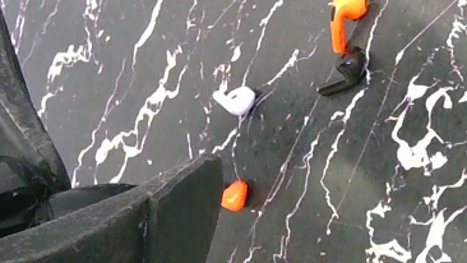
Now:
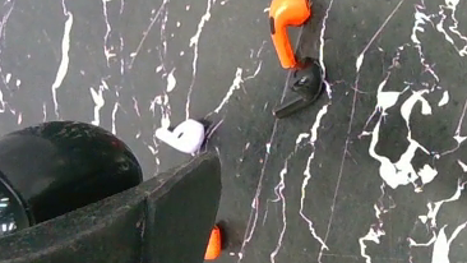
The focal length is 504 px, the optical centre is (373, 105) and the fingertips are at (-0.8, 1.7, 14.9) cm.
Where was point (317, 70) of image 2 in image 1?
[362, 57]
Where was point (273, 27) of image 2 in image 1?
[333, 15]
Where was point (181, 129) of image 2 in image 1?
[236, 93]
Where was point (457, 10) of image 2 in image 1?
out of view
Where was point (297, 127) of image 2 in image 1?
[335, 105]
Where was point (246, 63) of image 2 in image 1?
[304, 45]
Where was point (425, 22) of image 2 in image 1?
[461, 30]
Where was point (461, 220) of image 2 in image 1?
[459, 205]
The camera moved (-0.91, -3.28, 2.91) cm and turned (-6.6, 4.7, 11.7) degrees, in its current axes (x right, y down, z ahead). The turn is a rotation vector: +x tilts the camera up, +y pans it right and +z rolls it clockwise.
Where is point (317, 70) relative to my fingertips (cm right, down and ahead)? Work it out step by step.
Match in image 1: (362, 57)
Lens distortion: small
Corrected for the turn = (362, 57) rotated by (6.6, -4.7, -11.7) degrees = (304, 5)
Disparity in y = 5 - 70 = -65 px
Pixels from centre = 5 - 105 = -100 px
Depth = (focal length · move down - pixels from centre · move ahead) / disparity = (504 · (-3.28) - (-100) · 2.91) / (-65) = (-1653.12 - (-291)) / (-65) = -1362.12 / (-65) = 21.0 cm
Right of the camera = (x - centre x) · depth / focal length = (317 - 373) · 21.0 / 504 = -2.3 cm
Down from the camera = (y - centre y) · depth / focal length = (70 - 105) · 21.0 / 504 = -1.5 cm
Offset = (right, down, depth) - fingertips = (-2.3, -1.5, 21.0) - (-0.8, 1.7, 14.9) = (-1.5, -3.2, 6.1) cm
Would the fingertips close on that exact spot? no
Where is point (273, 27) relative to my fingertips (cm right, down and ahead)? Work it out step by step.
Match in image 1: (333, 15)
Lens distortion: small
Corrected for the turn = (333, 15) rotated by (6.6, -4.7, -11.7) degrees = (265, -33)
Disparity in y = -33 - 27 = -60 px
Pixels from centre = -33 - 105 = -138 px
Depth = (focal length · move down - pixels from centre · move ahead) / disparity = (504 · (-3.28) - (-138) · 2.91) / (-60) = (-1653.12 - (-401.58)) / (-60) = -1251.54 / (-60) = 20.9 cm
Right of the camera = (x - centre x) · depth / focal length = (273 - 373) · 20.9 / 504 = -4.1 cm
Down from the camera = (y - centre y) · depth / focal length = (27 - 105) · 20.9 / 504 = -3.2 cm
Offset = (right, down, depth) - fingertips = (-4.1, -3.2, 20.9) - (-0.8, 1.7, 14.9) = (-3.3, -4.9, 6.0) cm
Would the fingertips close on that exact spot? no
